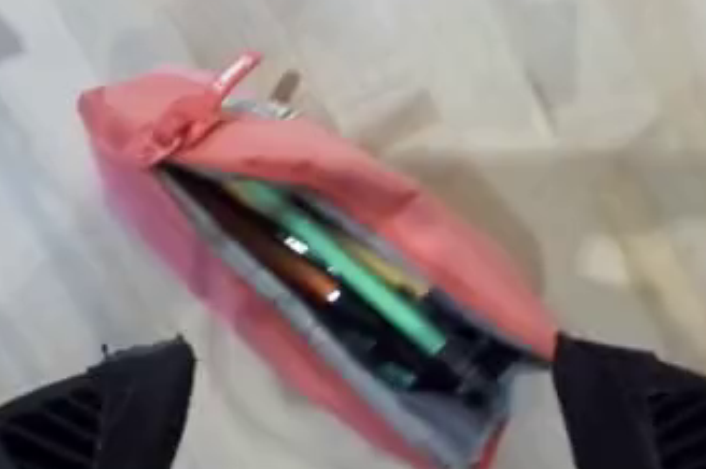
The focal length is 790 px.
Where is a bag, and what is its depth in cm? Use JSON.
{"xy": [184, 143], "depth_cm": 28.3}
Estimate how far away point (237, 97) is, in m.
0.371
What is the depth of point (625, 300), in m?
0.380
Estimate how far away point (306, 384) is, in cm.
31.9
